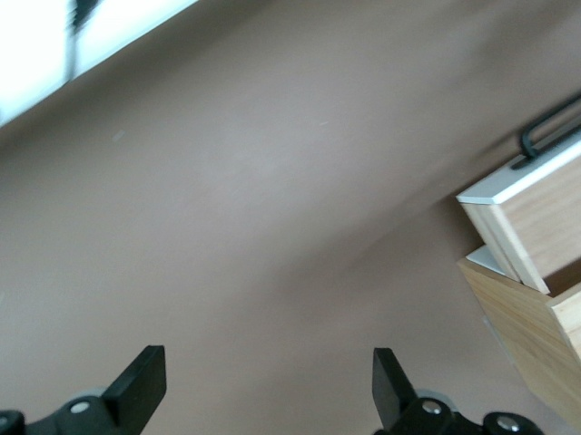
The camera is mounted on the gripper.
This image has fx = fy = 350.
The image puts point [278, 131] at a depth of 20.3 in.
From where the picture was taken, point [560, 93] is about 20.3 in away.
Point [504, 223] is at a depth of 14.2 in.
Point [477, 96] sits 20.2 in from the camera.
From the camera's viewpoint, the closer of point [88, 66] and point [230, 306] is point [88, 66].
Seen from the camera, point [32, 303] lies at a depth of 21.2 in.
The distance from point [88, 66] to point [560, 93] is 26.0 in.
